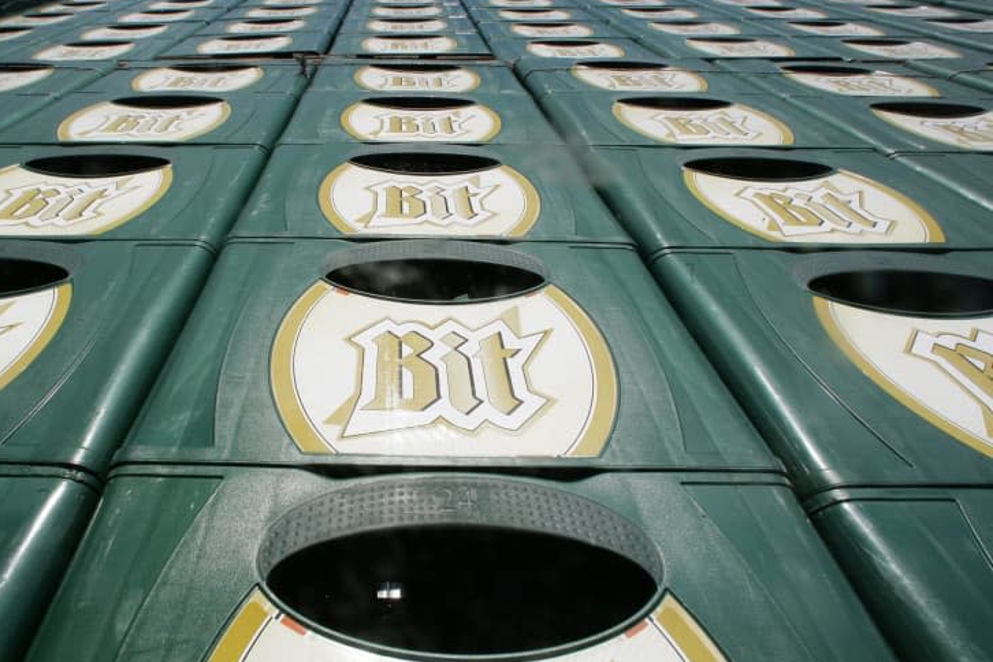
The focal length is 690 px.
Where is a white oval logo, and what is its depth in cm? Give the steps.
Position in the image: (435, 402)
Edge pixels: (271, 369), (616, 383)
Span in pixels = sqrt((616 - 271)^2 + (383 - 369)^2) = 345 px
Real span ≈ 18.8 cm
Depth = focal length * real span / span in pixels = 690 * 18.8 / 345 = 37.6 cm
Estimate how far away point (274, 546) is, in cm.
28.9
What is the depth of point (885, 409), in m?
0.36
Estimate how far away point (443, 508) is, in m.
0.30
